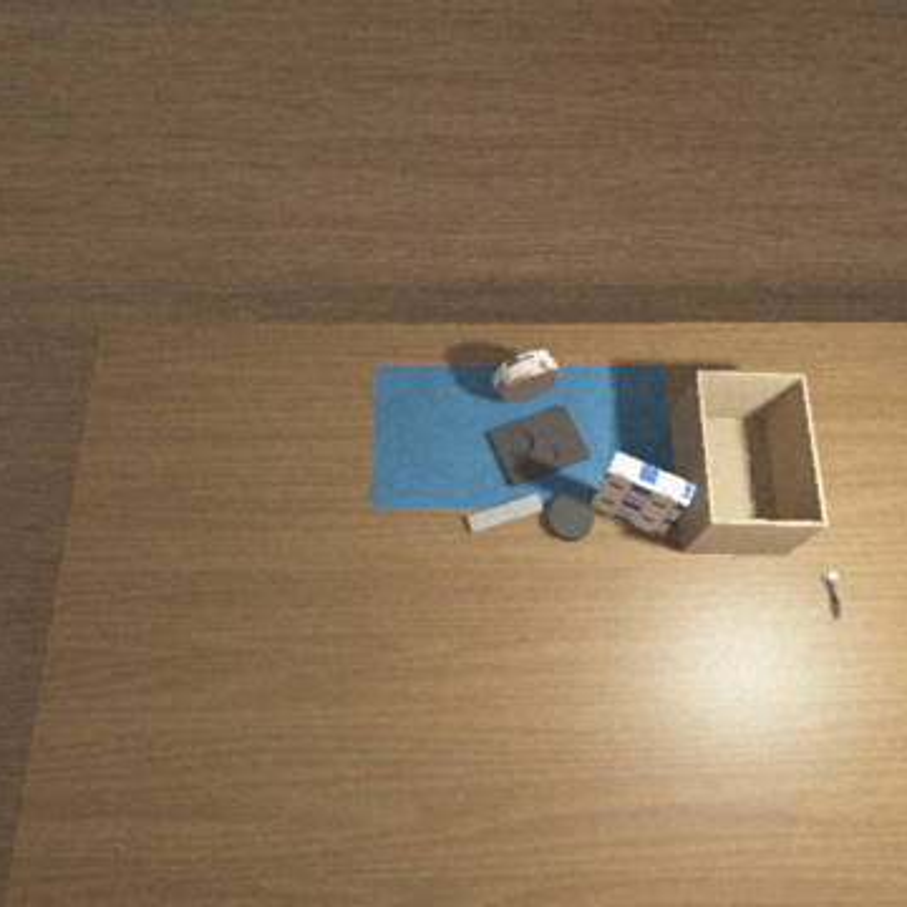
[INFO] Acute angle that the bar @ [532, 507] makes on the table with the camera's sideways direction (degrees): 19
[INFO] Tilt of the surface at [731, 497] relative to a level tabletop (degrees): 0
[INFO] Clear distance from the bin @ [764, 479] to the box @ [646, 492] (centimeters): 1.5
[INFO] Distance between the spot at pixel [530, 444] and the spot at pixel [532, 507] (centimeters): 9.0
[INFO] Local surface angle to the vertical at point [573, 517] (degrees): 90
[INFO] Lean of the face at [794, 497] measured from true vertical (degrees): 0
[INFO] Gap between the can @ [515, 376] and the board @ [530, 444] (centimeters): 2.5
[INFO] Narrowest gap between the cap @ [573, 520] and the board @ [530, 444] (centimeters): 3.9
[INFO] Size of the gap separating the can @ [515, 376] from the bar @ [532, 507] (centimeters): 13.1
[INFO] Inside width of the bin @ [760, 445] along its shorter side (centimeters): 12.5
